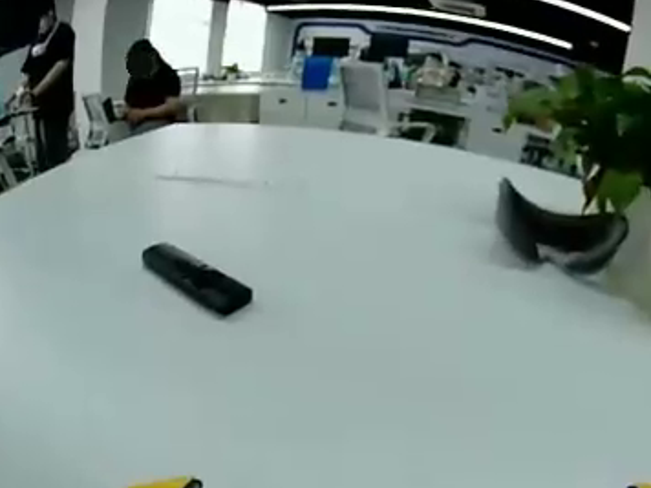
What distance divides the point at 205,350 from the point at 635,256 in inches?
18.22

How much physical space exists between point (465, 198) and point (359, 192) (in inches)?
7.23

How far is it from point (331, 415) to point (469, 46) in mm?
5987

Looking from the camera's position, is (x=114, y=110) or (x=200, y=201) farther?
(x=114, y=110)

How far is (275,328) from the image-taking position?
0.30m

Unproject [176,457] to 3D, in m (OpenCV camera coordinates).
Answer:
(-0.093, 0.118, 0.189)

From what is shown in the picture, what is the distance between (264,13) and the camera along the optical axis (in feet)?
18.73

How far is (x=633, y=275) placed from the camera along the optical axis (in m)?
0.35

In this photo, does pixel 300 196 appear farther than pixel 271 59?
No

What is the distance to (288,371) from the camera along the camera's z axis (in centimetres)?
25.8

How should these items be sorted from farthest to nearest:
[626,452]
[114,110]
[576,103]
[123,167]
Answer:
[114,110] → [123,167] → [576,103] → [626,452]

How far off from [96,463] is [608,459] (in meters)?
0.33

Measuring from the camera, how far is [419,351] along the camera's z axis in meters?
0.28

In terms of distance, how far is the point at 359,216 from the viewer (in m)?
0.52

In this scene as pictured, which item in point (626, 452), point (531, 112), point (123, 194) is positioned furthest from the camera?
point (123, 194)

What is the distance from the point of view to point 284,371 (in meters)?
0.26

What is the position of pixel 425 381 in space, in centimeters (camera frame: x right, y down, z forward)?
(6.8, 9.5, 25.0)

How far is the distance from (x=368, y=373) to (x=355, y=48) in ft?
18.88

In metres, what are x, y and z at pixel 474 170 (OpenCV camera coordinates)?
(0.332, -0.175, 0.828)

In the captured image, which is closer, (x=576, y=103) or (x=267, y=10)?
(x=576, y=103)

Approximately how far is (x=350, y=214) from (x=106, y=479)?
0.42 meters

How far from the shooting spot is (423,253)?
0.43 meters

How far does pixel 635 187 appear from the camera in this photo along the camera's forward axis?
34.0 cm
